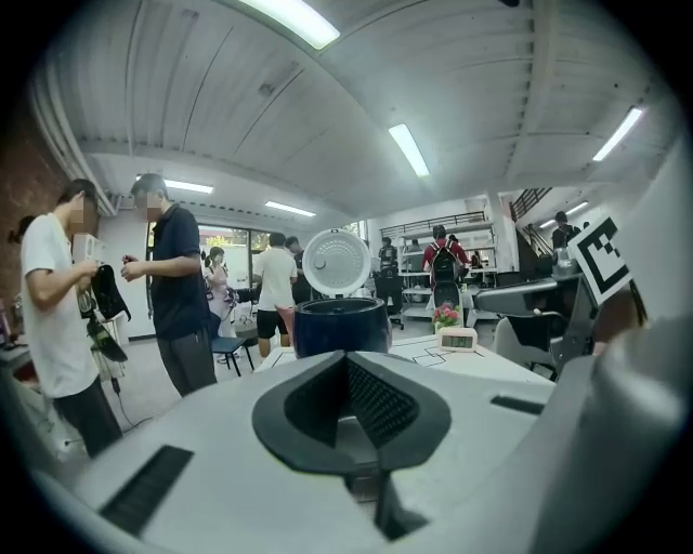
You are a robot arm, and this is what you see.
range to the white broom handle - white broom handle not visible
the cooker at 337,325–the point at 375,201 distance - 12.9 feet
